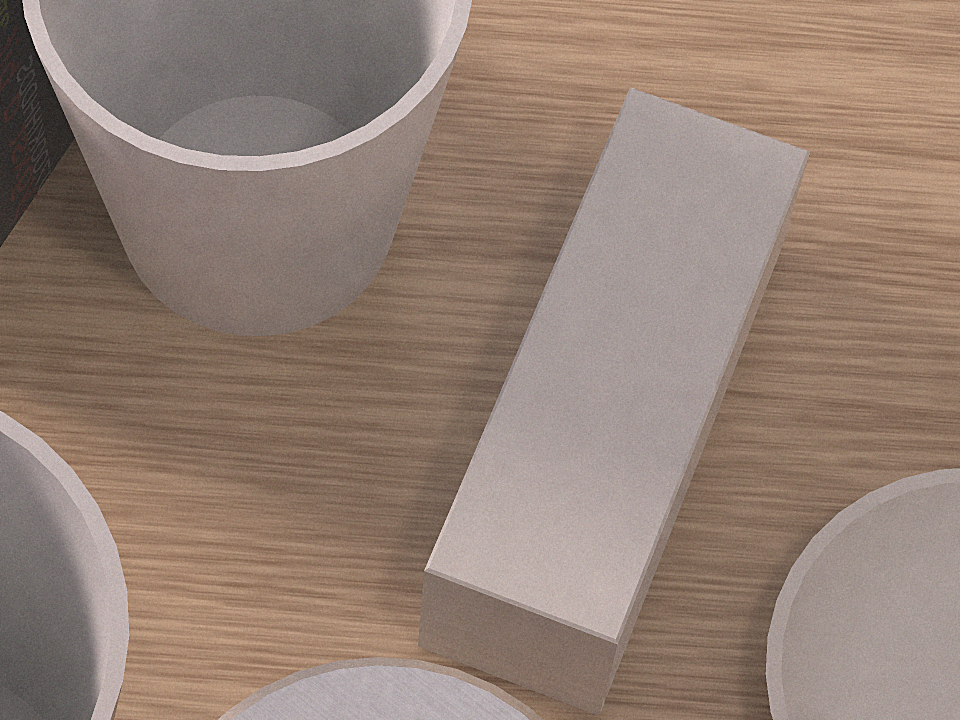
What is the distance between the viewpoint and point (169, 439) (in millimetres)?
625

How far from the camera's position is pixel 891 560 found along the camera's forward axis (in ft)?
2.002

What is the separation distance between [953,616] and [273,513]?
0.453 ft

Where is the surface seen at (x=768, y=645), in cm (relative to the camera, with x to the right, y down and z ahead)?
(5.5, 5.5, 58.9)

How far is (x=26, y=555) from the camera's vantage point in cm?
54.3

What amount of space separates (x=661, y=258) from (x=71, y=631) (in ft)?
0.455

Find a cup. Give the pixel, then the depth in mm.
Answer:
(251, 100), 654 mm

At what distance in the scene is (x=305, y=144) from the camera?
0.651 m

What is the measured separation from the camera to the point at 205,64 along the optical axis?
64.2 centimetres

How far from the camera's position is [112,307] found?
63.7 centimetres

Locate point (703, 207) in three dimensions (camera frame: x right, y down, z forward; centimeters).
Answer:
(4.4, -3.0, 60.5)

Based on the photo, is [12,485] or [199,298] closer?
[12,485]

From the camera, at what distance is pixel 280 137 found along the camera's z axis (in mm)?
651

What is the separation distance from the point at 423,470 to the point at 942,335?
0.114 m

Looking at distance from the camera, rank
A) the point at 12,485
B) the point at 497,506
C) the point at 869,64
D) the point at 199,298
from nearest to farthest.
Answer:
the point at 12,485 < the point at 497,506 < the point at 199,298 < the point at 869,64

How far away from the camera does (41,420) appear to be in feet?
2.051

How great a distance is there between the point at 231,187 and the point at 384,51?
3.11 inches

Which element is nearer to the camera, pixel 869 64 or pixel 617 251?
pixel 617 251
